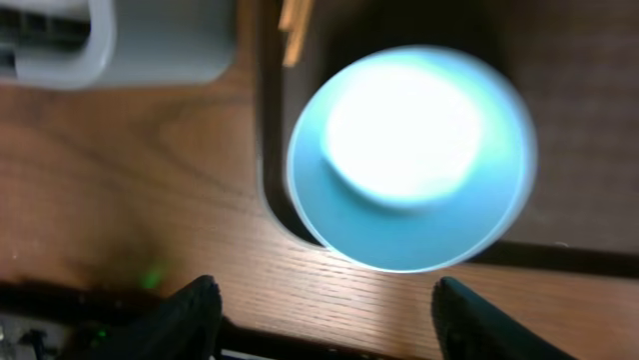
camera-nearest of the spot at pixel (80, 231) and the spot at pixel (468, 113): the spot at pixel (468, 113)
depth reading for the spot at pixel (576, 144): 19.1cm
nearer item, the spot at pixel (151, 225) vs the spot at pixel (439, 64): the spot at pixel (439, 64)
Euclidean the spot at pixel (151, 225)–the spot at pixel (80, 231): 6.6cm
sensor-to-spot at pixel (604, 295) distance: 22.8cm
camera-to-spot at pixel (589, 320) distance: 23.6cm
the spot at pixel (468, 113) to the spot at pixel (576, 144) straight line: 7.1cm
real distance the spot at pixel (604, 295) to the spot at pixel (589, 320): 2.3cm
